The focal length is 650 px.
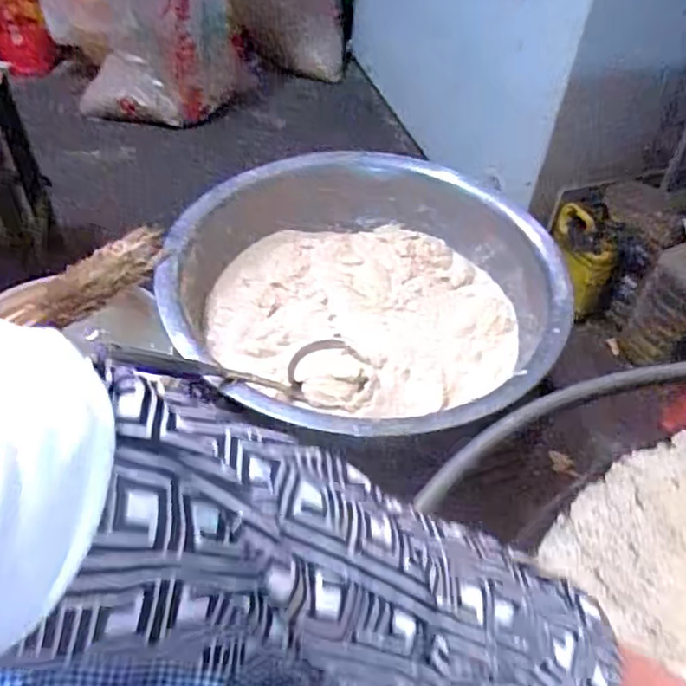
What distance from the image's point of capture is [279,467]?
0.785 feet

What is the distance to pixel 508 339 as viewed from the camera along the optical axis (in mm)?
923

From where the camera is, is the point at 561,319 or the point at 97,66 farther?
the point at 97,66

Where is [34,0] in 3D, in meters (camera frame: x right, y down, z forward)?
(-0.875, -0.975, 1.926)

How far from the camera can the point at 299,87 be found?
1.90m

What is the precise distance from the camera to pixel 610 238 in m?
1.22

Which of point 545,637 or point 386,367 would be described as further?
point 386,367

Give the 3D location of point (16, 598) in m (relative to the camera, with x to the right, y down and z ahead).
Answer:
(-0.090, 0.071, 0.183)

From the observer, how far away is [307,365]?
0.86 m

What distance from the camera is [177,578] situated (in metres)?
0.21

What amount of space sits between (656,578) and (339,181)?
80.2cm

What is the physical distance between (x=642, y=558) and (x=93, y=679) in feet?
1.25

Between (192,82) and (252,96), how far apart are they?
0.586ft

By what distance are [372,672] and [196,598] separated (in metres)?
0.07

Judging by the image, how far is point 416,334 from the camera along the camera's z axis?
902 mm

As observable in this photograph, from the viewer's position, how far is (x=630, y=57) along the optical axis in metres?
1.19

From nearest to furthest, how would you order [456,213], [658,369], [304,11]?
1. [658,369]
2. [456,213]
3. [304,11]

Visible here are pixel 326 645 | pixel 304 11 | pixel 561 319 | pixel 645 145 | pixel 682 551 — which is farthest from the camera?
pixel 304 11

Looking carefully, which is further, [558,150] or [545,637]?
[558,150]

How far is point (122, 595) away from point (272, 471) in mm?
63

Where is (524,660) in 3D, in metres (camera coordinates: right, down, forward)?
(0.076, 0.133, 0.264)

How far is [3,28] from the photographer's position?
6.593 feet

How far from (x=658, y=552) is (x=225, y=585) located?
361mm
